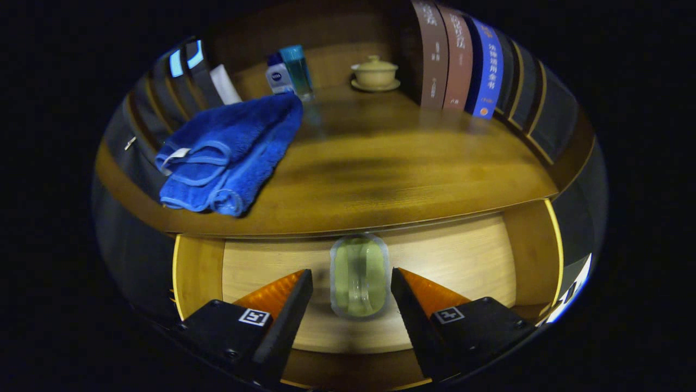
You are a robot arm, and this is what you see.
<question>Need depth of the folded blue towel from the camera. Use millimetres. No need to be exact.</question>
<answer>127 mm</answer>
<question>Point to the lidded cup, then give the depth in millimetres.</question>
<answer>(375, 72), 208 mm</answer>
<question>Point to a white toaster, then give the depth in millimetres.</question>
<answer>not in frame</answer>
